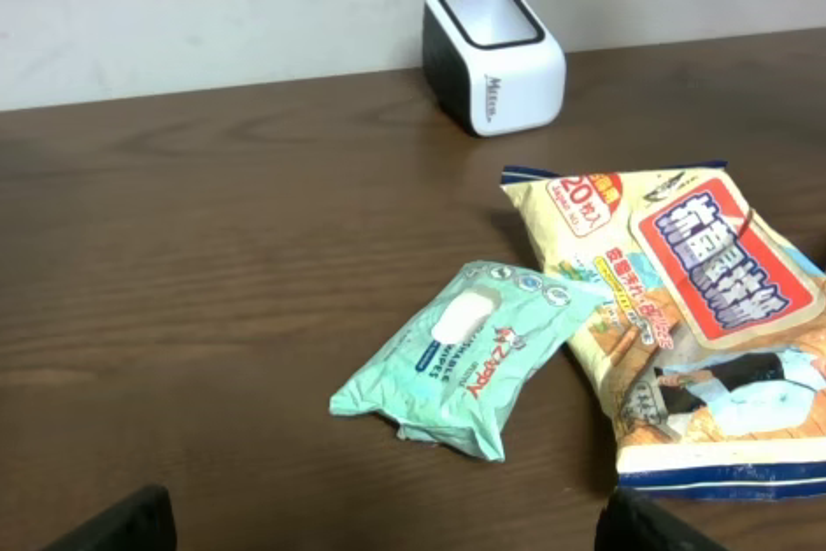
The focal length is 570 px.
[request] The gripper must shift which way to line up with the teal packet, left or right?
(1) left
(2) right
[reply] 2
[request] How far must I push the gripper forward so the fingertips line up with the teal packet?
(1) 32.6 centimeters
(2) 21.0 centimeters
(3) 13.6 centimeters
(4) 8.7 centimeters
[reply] 3
